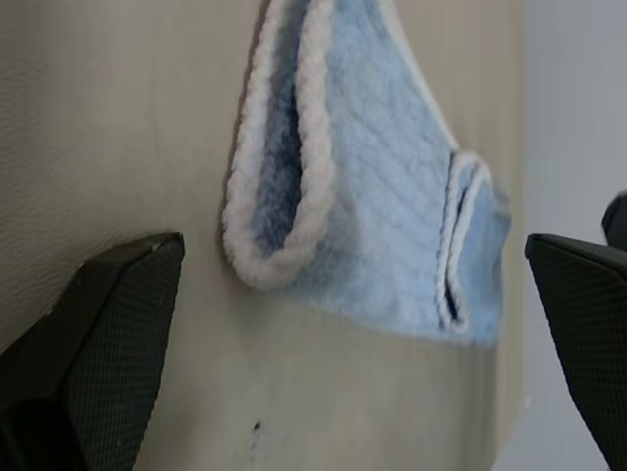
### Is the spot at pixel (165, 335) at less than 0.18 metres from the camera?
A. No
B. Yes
B

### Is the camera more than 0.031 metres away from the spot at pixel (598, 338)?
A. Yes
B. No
A

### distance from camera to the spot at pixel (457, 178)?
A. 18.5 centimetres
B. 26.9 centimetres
B

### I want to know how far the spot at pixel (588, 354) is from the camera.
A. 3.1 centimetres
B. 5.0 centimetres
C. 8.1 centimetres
C

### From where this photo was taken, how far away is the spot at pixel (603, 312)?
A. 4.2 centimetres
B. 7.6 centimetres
B

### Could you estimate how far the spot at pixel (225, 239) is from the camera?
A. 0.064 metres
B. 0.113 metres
B

